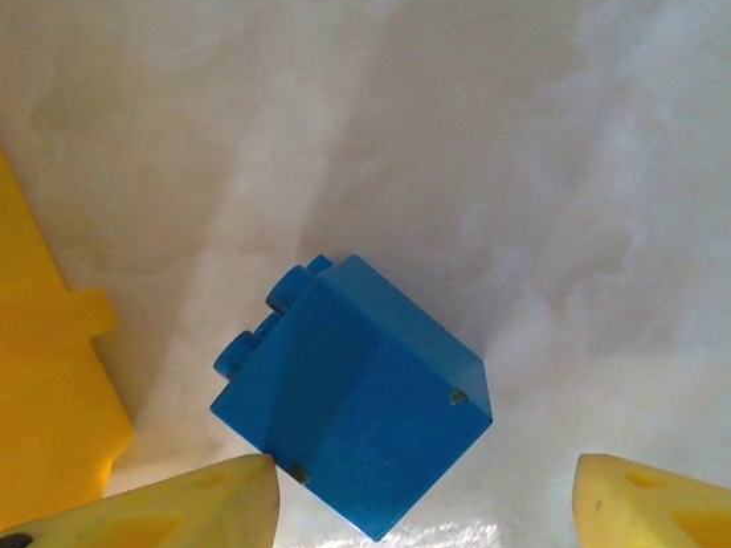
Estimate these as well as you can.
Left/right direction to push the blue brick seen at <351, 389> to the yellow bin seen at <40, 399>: left.
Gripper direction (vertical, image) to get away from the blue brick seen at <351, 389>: down.
